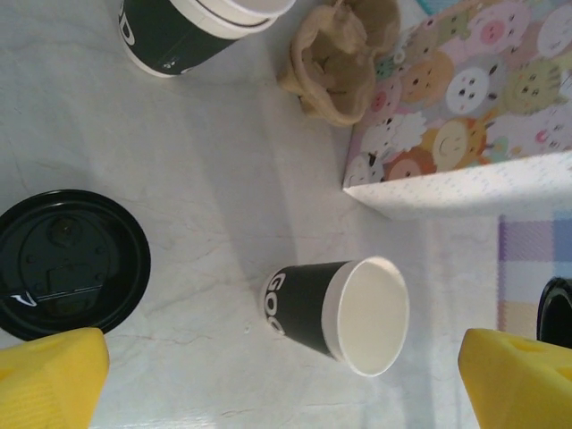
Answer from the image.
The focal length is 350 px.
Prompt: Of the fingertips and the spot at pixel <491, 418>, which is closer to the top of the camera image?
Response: the fingertips

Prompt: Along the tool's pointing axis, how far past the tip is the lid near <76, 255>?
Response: 0.119 meters

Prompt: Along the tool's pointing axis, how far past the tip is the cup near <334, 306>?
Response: 0.121 meters

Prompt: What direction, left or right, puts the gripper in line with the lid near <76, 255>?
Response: left

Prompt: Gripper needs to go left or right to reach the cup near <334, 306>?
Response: right

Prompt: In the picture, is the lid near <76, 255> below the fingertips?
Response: no

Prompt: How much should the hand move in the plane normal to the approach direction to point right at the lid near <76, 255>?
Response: 0.130 meters left; 0.047 meters down

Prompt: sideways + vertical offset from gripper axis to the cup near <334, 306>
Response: 0.036 meters right; 0.089 meters down

